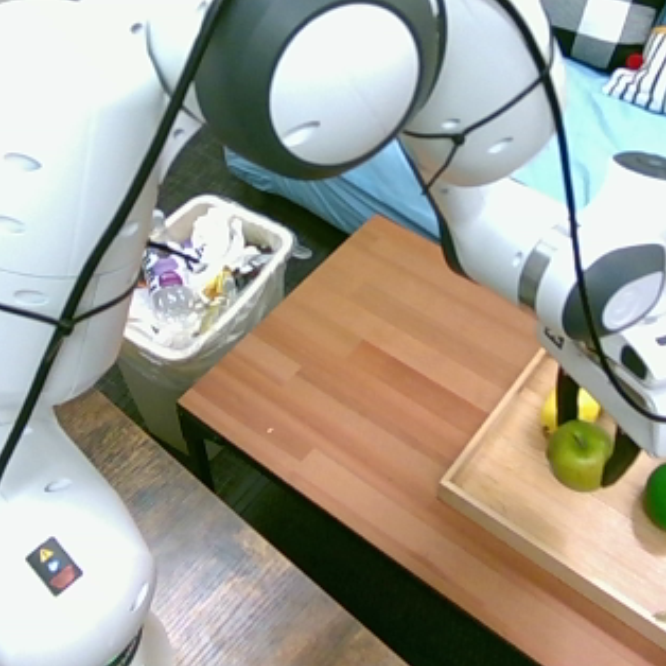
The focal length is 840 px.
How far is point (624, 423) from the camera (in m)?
0.773
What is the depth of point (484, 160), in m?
0.492
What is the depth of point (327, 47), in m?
0.327
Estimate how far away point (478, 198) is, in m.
0.692
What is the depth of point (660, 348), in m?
0.714
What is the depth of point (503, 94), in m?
0.459
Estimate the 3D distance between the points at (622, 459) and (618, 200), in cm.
28.6
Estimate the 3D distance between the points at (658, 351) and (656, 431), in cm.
7.3
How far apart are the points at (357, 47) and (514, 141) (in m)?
0.182
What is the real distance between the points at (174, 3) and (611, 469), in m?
0.664
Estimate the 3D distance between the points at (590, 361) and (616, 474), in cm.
11.9
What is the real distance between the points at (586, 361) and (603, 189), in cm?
21.1
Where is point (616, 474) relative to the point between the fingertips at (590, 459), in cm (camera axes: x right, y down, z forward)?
0.8, 0.3, -4.8
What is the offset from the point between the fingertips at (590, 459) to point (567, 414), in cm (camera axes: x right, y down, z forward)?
-2.3, -4.6, 0.6
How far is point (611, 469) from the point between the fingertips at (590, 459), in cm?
5.3
